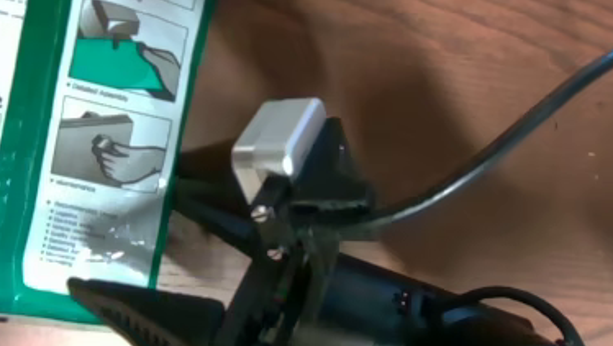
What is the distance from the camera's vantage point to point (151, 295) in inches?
8.84

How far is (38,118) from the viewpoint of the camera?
0.27 meters

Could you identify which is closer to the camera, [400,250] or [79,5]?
[79,5]

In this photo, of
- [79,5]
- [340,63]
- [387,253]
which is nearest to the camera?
[79,5]

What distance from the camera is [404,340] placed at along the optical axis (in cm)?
22.3

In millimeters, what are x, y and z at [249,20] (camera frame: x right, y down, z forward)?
(-30, -83, 301)

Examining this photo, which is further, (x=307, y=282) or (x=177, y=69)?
(x=177, y=69)

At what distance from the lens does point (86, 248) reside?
0.28m

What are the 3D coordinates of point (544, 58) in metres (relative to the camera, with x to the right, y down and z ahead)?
(0.158, -0.076, 0.346)

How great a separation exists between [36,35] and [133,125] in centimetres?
6.0

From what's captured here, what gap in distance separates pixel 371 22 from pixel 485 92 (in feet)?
0.29

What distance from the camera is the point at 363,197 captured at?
0.634ft

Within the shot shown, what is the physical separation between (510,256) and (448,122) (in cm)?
10.8

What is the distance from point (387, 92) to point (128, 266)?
179 mm

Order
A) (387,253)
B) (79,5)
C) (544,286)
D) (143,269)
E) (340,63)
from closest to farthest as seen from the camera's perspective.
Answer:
(79,5) → (143,269) → (340,63) → (387,253) → (544,286)

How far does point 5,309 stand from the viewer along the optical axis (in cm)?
28.0

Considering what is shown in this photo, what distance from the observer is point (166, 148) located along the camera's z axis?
28.4 centimetres

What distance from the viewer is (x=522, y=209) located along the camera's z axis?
0.36 metres

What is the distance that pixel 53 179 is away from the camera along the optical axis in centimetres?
27.6

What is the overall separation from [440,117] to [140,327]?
0.702ft

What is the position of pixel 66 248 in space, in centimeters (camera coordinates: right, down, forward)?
(-12.3, 3.9, 28.1)

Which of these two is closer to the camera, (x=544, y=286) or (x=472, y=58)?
(x=472, y=58)

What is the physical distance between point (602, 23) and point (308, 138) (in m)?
0.27
